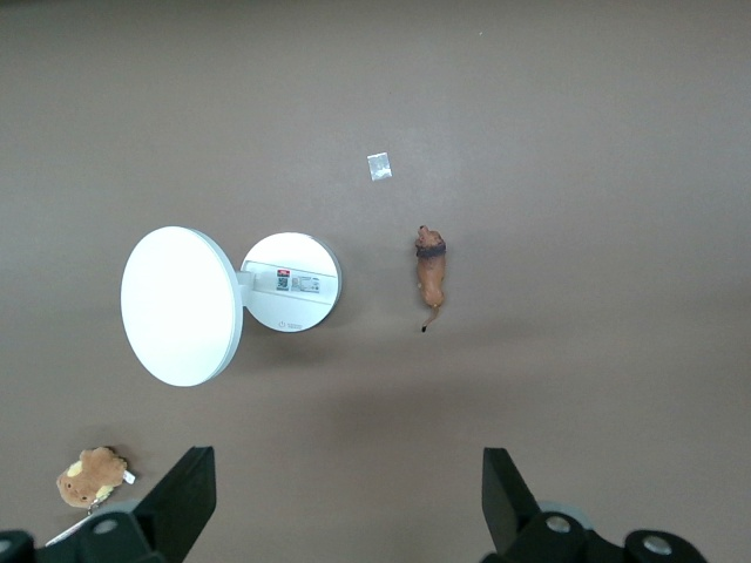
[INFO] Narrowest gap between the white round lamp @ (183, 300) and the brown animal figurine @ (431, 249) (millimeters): 92 mm
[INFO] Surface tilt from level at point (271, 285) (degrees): 7°
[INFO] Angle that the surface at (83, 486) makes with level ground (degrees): 10°
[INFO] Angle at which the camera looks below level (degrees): 84°
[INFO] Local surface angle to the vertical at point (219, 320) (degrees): 71°
